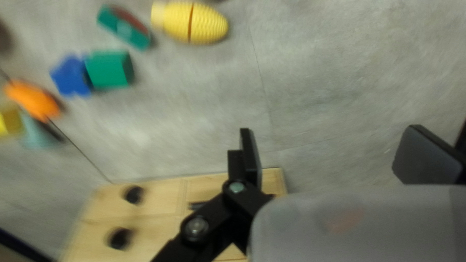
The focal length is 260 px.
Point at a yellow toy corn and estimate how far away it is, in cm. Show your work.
Location: (190, 21)
Endpoints: (151, 17), (228, 27)
Apparent span = √((228 − 151)² + (27 − 17)²) = 78 px
Real span ≈ 7.7 cm
Distance from the camera = focal length × real span / apparent span = 260 × 7.7 / 78 = 25.7 cm
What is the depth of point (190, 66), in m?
0.332
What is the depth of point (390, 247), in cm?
6.5
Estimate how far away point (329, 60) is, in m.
0.334
